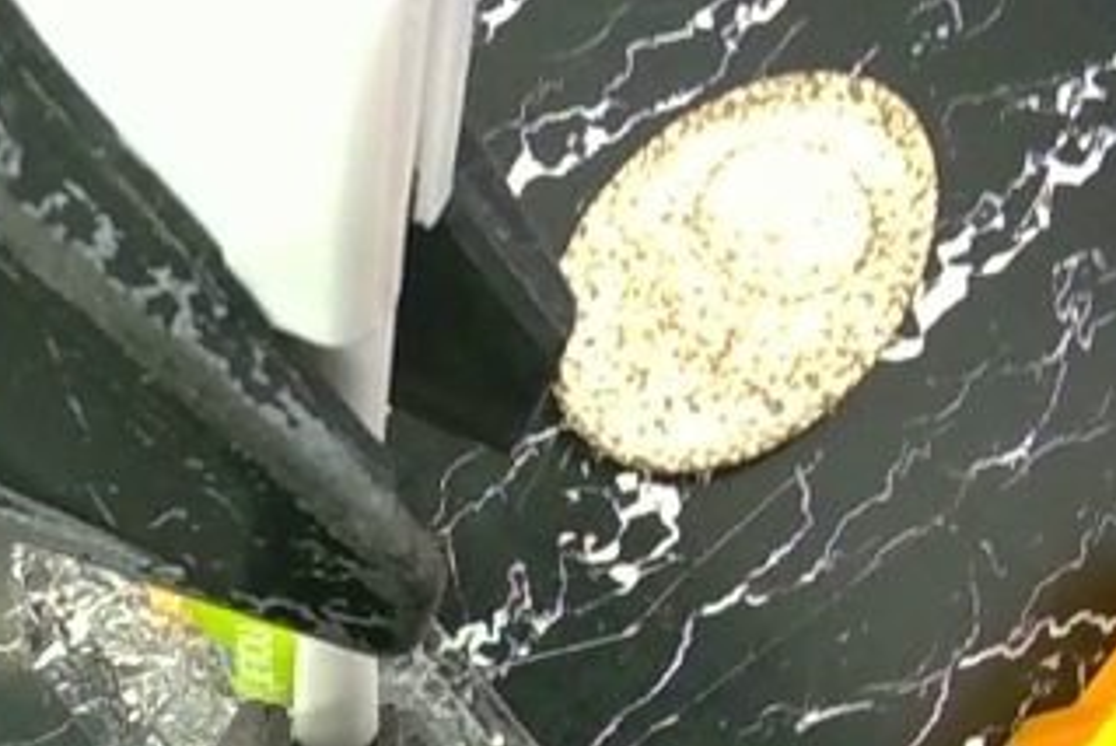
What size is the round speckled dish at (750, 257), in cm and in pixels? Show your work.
Real span ≈ 17.6 cm
Opposite edges: (580, 434), (907, 107)
Apparent span = √((907 - 580)² + (434 - 107)²) = 462 px
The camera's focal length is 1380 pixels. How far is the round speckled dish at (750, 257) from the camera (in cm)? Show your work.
Distance from the camera = focal length · real span / apparent span = 1380 · 17.6 / 462 = 52.6 cm
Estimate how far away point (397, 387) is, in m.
0.103
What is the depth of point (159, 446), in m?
0.075
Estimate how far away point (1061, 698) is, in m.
0.469
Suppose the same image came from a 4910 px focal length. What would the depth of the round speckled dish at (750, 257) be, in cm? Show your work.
Distance from the camera = focal length · real span / apparent span = 4910 · 17.6 / 462 = 187.0 cm
